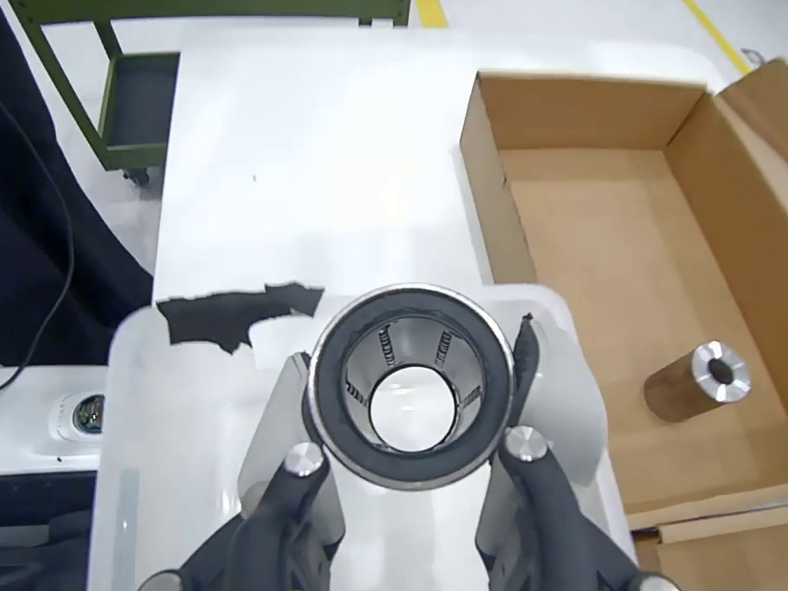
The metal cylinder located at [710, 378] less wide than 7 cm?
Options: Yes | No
Yes
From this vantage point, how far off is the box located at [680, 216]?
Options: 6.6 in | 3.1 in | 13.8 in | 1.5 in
13.8 in
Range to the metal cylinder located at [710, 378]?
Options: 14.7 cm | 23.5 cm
23.5 cm
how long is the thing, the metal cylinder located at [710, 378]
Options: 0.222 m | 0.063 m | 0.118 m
0.063 m
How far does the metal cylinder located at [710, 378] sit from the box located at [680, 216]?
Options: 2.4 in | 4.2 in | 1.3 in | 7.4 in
7.4 in
